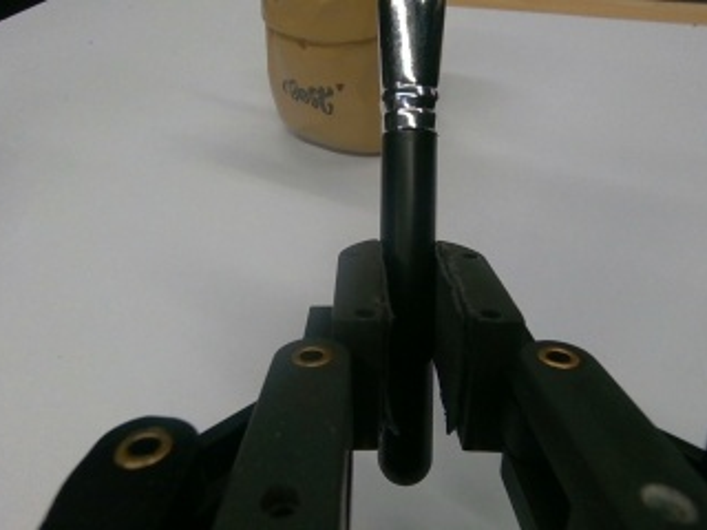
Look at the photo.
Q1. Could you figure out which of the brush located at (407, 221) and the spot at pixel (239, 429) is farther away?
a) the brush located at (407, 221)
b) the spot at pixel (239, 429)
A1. a

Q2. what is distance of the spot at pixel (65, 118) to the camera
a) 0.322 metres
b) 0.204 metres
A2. a

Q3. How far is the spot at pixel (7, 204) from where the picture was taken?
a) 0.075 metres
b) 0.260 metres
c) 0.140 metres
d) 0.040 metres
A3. b

